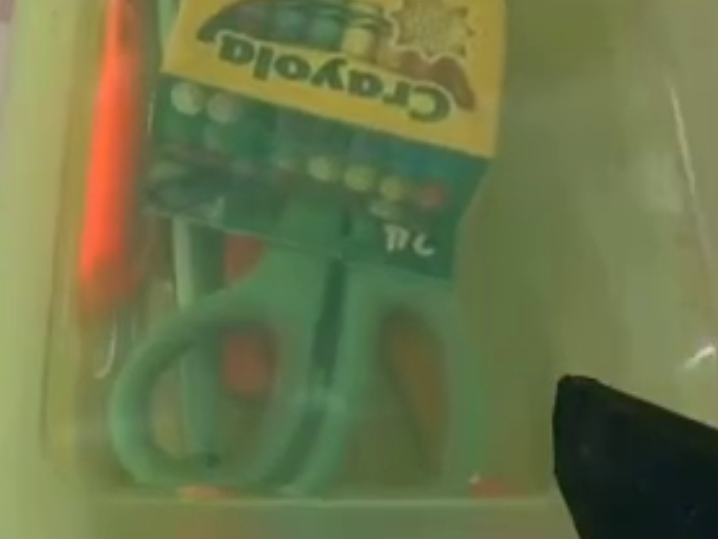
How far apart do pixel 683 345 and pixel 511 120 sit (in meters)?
0.074

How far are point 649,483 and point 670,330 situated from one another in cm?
14.7

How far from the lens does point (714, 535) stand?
0.088 m

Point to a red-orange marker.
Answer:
(117, 86)

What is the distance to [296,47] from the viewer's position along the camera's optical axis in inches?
7.11

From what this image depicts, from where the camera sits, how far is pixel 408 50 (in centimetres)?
18.6

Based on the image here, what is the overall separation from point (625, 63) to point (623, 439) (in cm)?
18.9

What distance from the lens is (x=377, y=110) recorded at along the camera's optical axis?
181 mm

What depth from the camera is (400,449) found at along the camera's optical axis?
200mm

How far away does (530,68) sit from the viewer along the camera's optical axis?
256 mm

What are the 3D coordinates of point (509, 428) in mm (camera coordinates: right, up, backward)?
(34, -38, -212)

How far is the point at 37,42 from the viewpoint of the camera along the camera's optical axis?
0.204 metres

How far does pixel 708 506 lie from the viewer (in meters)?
0.088

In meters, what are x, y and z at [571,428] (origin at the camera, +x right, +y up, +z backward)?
(0.025, -0.020, -0.111)

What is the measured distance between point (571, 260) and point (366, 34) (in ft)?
0.287
